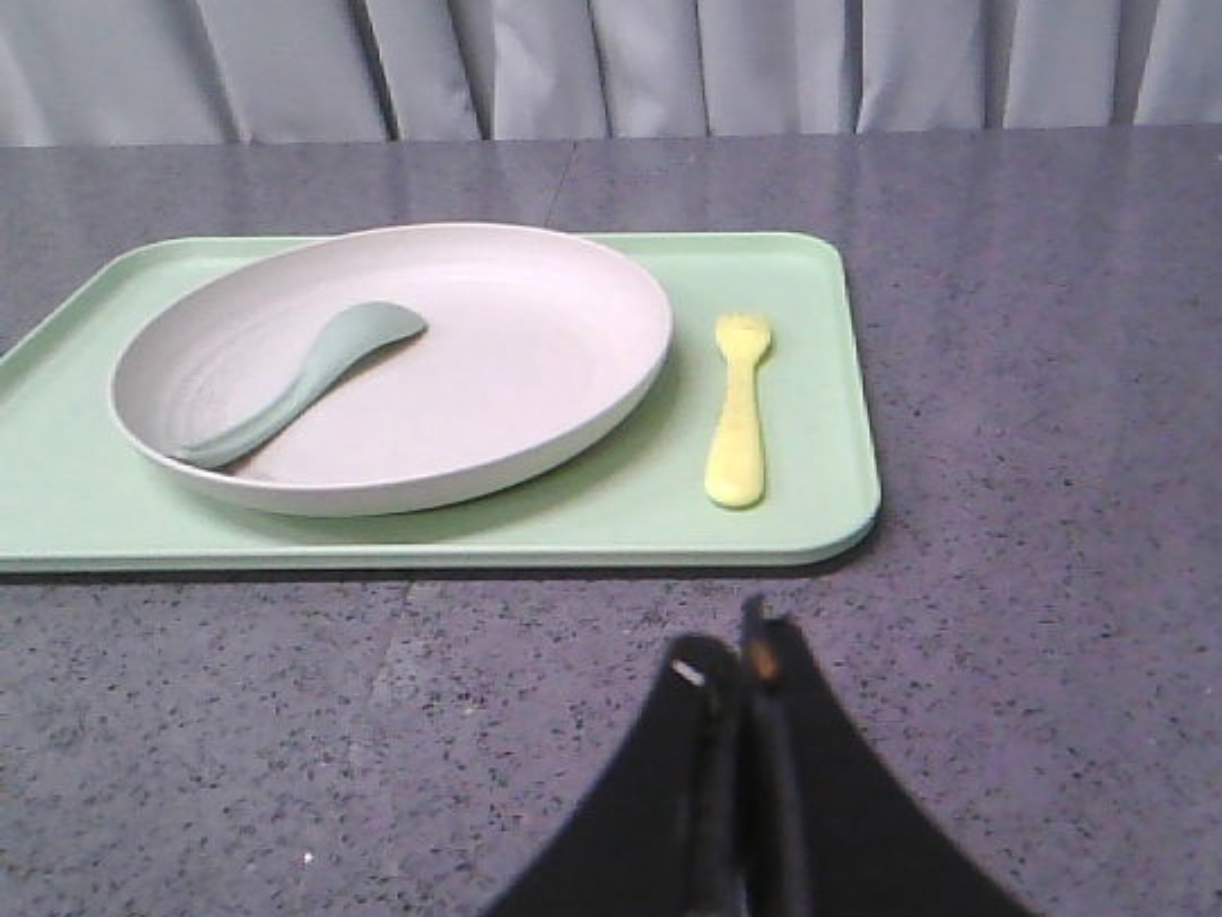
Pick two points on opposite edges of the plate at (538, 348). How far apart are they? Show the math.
Actual size: about 21.7 cm
Edge pixels: (112, 398), (667, 342)
Size in the image = sqrt((667 - 112)^2 + (398 - 342)^2) = 558 px
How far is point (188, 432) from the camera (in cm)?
45.0
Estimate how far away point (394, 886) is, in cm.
28.3
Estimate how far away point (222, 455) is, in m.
0.43
